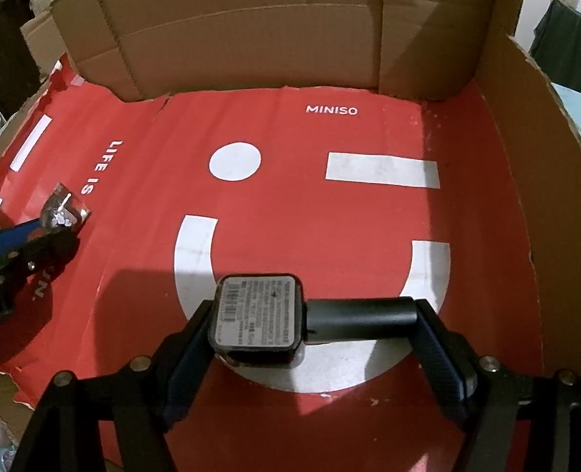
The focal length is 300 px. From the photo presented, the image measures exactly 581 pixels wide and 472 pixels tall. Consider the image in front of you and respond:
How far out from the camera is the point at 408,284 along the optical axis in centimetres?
12.6

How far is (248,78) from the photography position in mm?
205

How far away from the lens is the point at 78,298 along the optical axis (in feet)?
0.459

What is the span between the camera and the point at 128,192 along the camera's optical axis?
0.575ft

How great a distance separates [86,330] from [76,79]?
0.782ft

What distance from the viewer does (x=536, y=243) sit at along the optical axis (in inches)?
3.56

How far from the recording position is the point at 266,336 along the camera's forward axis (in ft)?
0.314

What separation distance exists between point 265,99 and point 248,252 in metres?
0.123

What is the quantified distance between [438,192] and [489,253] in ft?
0.155

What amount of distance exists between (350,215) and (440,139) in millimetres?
84

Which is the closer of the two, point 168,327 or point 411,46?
point 168,327

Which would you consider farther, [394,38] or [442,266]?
[394,38]

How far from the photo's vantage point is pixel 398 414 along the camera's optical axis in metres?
0.098

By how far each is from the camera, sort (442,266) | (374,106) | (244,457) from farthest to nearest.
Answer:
(374,106) > (442,266) > (244,457)

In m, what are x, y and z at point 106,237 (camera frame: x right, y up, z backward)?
(-0.114, -0.002, -0.159)

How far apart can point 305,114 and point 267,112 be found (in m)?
0.027

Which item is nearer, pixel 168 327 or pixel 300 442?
pixel 300 442

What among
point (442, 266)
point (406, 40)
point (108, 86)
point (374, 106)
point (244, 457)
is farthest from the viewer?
point (108, 86)

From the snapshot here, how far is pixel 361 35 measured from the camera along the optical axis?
0.156 metres

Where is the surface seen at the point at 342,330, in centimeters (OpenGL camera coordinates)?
(1.9, -3.5, -10.5)

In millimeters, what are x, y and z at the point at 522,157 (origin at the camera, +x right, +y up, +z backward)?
(106, 36, -103)

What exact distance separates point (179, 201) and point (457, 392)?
6.34 inches

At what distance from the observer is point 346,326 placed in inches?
4.09
